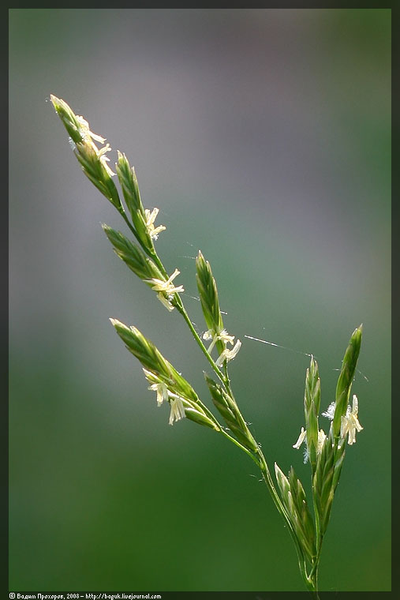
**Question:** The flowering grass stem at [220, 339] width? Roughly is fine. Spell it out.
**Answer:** Three centimetres.

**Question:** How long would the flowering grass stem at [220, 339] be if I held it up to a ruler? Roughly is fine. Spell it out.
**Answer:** Seven centimetres.

